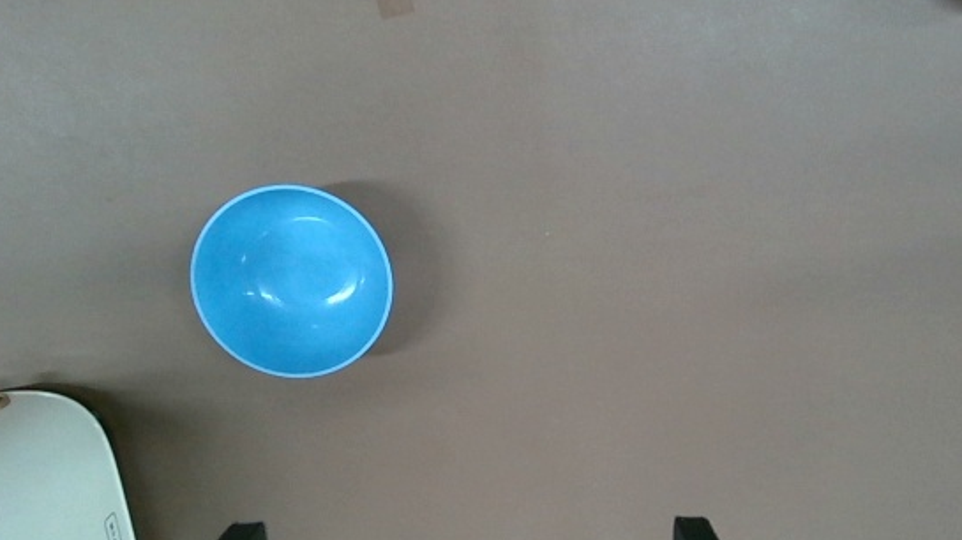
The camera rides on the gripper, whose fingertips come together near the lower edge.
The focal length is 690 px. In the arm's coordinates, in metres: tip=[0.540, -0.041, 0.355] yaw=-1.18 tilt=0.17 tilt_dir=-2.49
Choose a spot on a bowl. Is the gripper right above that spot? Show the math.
Bowl: pixel (292, 283)
Going straight down, the gripper lands at: (481, 236)
Gap right in the picture: about -0.140 m
Gap up in the picture: about -0.028 m
Picture right, in the arm's axes = (cos(yaw), sin(yaw)) = (cos(-1.18), sin(-1.18)) = (0.381, -0.925)
Picture up, in the arm's axes = (-sin(yaw), cos(yaw)) = (0.925, 0.381)
Move = gap right * picture right + gap up * picture up = -0.140 * (0.381, -0.925) + (-0.028) * (0.925, 0.381) = (-0.079, 0.119) m
New position = tip + move = (0.540, -0.041) + (-0.079, 0.119) = (0.461, 0.078) m
Length of the move = sqrt((-0.079)^2 + 0.119^2) = 0.143 m
Lined up (within 0.02 m)? 0.143 >= 0.02, so no
